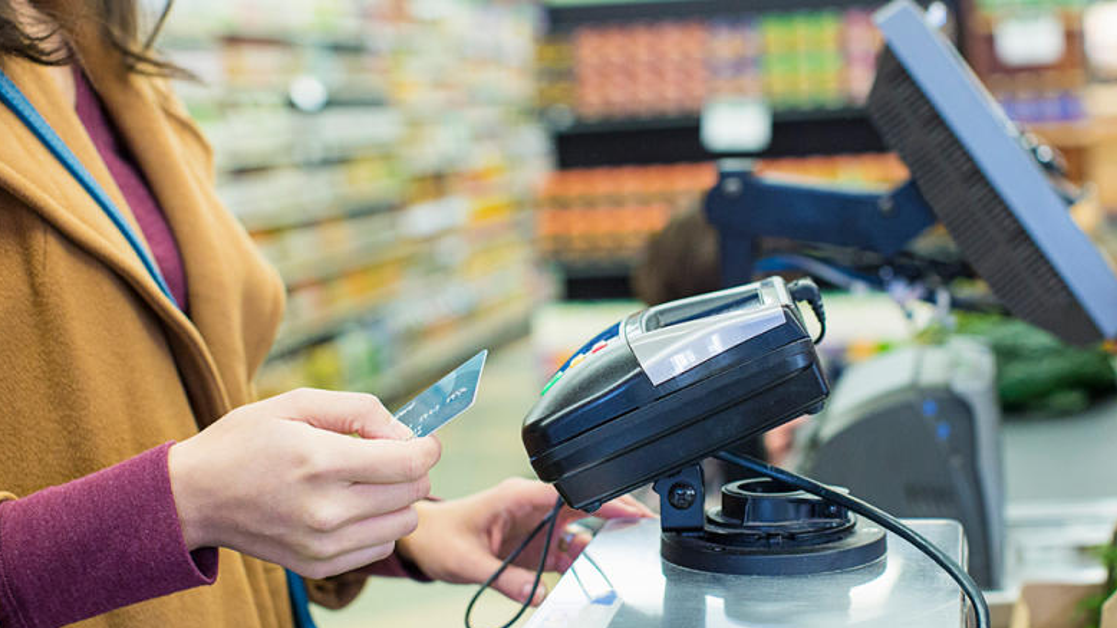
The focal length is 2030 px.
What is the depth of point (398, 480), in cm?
111.5
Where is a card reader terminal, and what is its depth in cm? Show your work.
Position in the image: (675, 390)
Edge pixels: (531, 459), (816, 298)
Apparent size = √((816 - 531)² + (459 - 298)²) = 327 px
True size ≈ 18.0 cm
Depth = focal length · true size / apparent size = 2030 · 18.0 / 327 = 111.7 cm
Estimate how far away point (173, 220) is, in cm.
138.2
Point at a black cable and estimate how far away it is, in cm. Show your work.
Position in the image: (890, 526)
Edge pixels: (721, 451), (988, 618)
Apparent size = √((988 - 721)² + (618 - 451)²) = 315 px
True size ≈ 17.9 cm
Depth = focal length · true size / apparent size = 2030 · 17.9 / 315 = 115.4 cm
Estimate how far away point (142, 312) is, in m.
1.29
